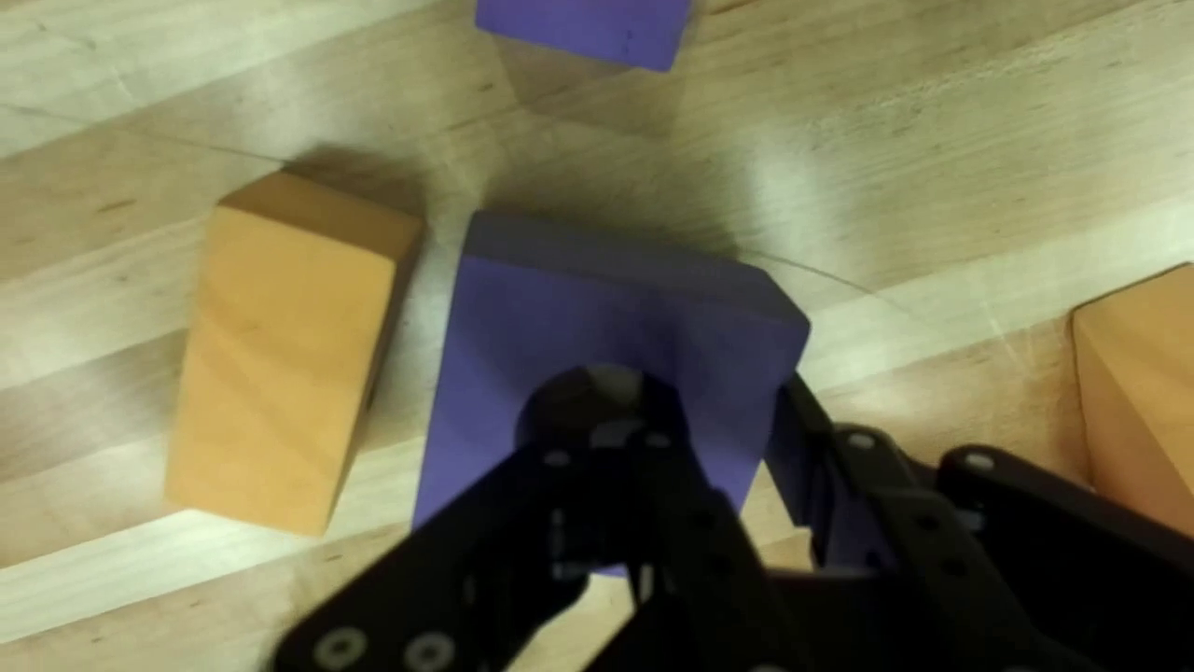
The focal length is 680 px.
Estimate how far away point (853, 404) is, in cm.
21.0
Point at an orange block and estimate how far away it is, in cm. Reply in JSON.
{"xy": [309, 258], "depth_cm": 14.2}
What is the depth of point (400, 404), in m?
0.199
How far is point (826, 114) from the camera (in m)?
0.172
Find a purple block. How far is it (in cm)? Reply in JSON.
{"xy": [623, 31], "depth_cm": 12.8}
